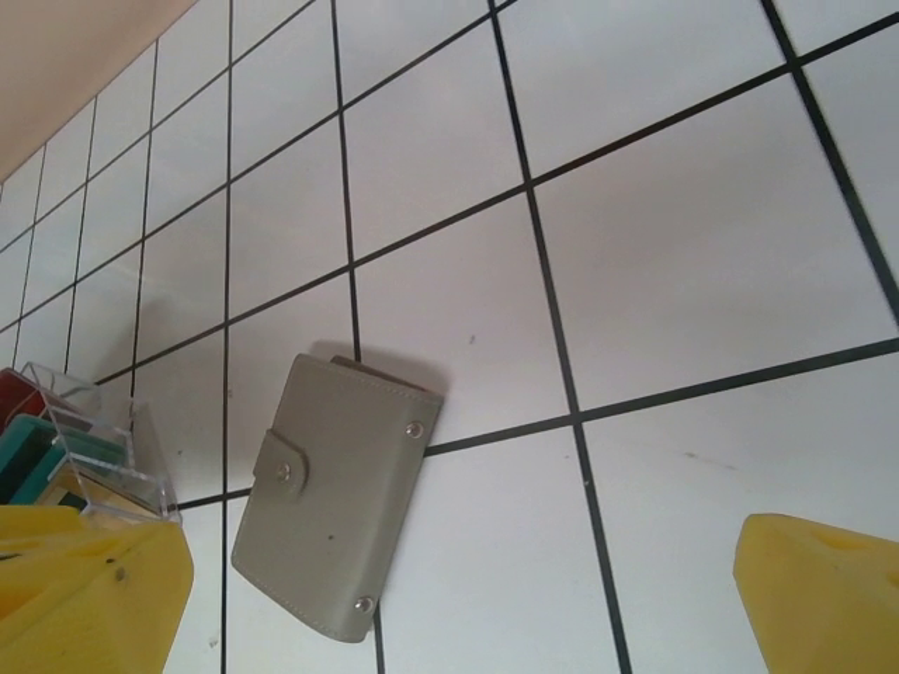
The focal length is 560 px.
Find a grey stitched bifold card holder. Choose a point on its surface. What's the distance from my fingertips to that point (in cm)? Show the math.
Where the fingertips would meet: at (461, 547), depth ≈ 9.3 cm
Grey stitched bifold card holder: at (342, 452), depth ≈ 23.2 cm
Ahead = object depth - fingertip depth = 23.2 - 9.3 = 13.9 cm
Right of the fingertips ≈ -4.7 cm
Down from the fingertips ≈ 1.2 cm
Total distance = sqrt(ahead^2 + right^2 + down^2) = sqrt(13.9^2 + (-4.7)^2 + 1.2^2) = 14.7 cm
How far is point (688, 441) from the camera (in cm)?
17.8
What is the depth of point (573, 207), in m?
0.219
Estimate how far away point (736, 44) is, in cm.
19.7
